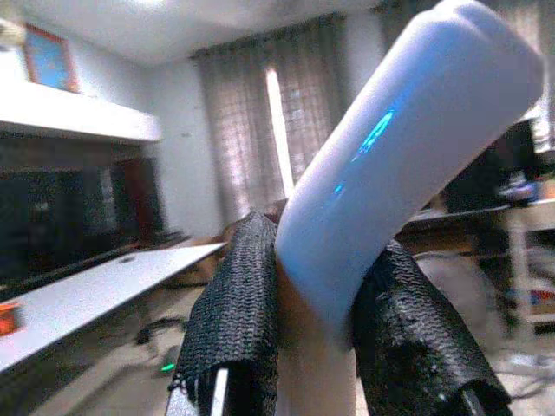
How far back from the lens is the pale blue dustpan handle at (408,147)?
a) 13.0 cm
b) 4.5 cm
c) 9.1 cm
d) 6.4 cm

d

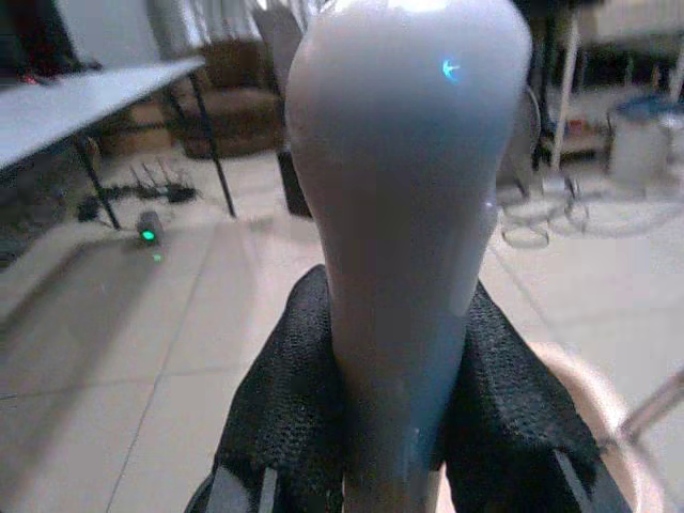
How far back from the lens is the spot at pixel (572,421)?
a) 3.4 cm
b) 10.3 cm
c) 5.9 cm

c

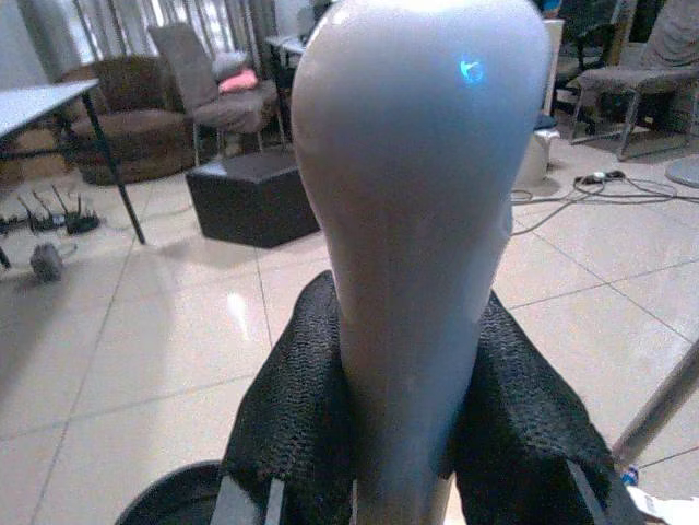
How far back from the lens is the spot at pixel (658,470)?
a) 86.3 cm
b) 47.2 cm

a

